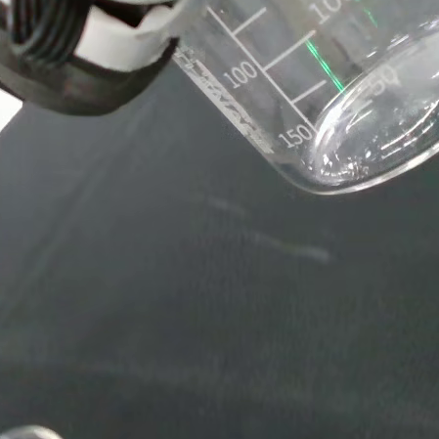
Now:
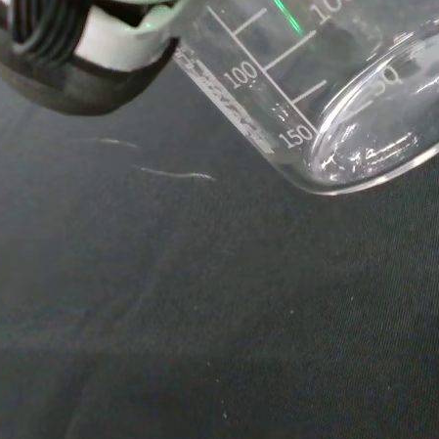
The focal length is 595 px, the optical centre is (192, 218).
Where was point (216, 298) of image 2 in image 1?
[359, 367]
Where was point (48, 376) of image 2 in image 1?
[204, 413]
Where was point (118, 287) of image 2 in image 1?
[259, 343]
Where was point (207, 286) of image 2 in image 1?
[349, 356]
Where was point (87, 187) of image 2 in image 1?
[207, 242]
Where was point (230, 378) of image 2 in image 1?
[383, 437]
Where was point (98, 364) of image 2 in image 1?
[252, 408]
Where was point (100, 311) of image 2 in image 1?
[245, 362]
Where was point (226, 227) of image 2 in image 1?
[359, 305]
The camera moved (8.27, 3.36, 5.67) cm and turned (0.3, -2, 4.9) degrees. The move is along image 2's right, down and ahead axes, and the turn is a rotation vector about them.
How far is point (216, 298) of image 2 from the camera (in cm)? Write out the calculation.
In image 1: (359, 367)
Lens distortion: small
Corrected for the turn = (359, 367) rotated by (-0.3, 2, -4.9) degrees = (394, 356)
Parallax in x = 394 − 216 = 178 px
Pixels from centre = 394 − 192 = 202 px
Depth = (focal length × move right − pixels from centre × move ahead) / parallax = (595 × 8.27 − 202 × 5.67) / 178 = (4920.65 − 1145.34) / 178 = 3775.31 / 178 = 21.2 cm
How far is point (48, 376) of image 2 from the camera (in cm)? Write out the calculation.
In image 1: (204, 413)
Lens distortion: small
Corrected for the turn = (204, 413) rotated by (-0.3, 2, -4.9) degrees = (242, 414)
Parallax in x = 242 − 48 = 194 px
Pixels from centre = 242 − 192 = 50 px
Depth = (focal length × move right − pixels from centre × move ahead) / parallax = (595 × 8.27 − 50 × 5.67) / 194 = (4920.65 − 283.5) / 194 = 4637.15 / 194 = 23.9 cm
